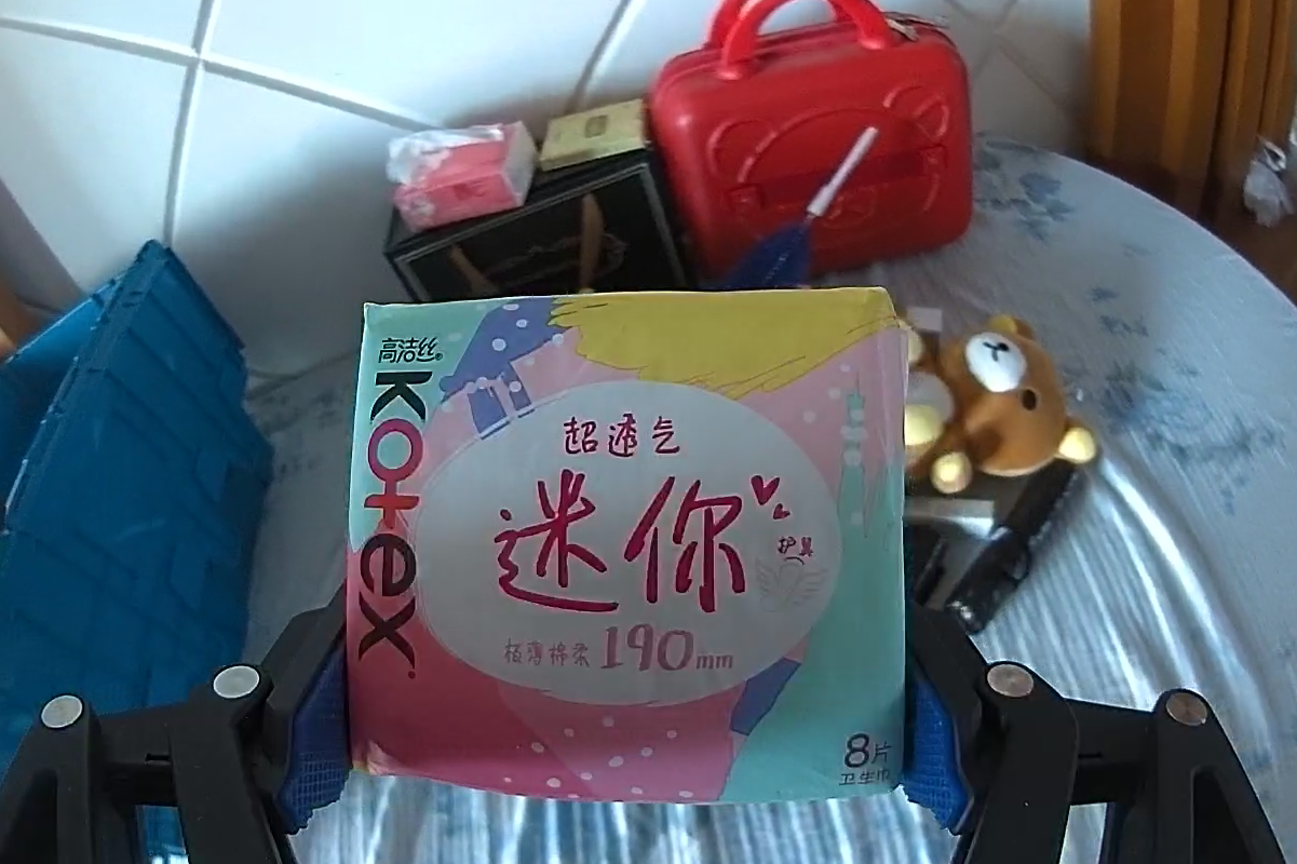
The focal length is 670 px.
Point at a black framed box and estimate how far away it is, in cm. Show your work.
Position in the image: (597, 215)
Endpoints: (400, 278), (672, 217)
Apparent span = √((672 - 400)² + (278 - 217)²) = 279 px
Physical span ≈ 27.7 cm
Depth = focal length × physical span / apparent span = 670 × 27.7 / 279 = 66.5 cm
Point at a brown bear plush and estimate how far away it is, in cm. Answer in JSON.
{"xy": [988, 405], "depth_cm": 41.8}
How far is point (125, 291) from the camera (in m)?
0.51
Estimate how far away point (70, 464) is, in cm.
37.0
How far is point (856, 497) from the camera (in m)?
0.08
